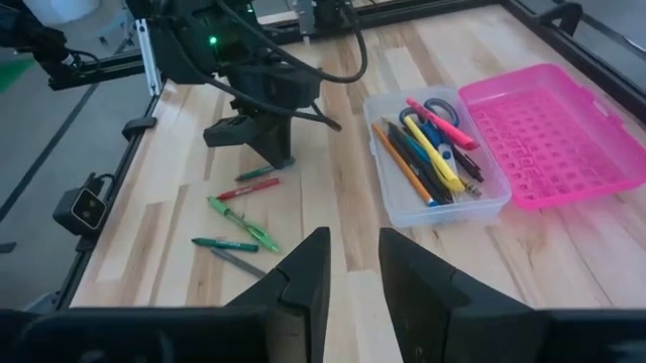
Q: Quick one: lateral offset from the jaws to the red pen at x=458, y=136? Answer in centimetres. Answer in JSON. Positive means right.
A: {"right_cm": 15.4}
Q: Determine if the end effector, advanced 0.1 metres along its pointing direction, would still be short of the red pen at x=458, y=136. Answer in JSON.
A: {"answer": true}
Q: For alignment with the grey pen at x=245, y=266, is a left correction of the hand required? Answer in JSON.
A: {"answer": true}
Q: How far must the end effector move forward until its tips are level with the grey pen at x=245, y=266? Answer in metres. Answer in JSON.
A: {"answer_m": 0.215}
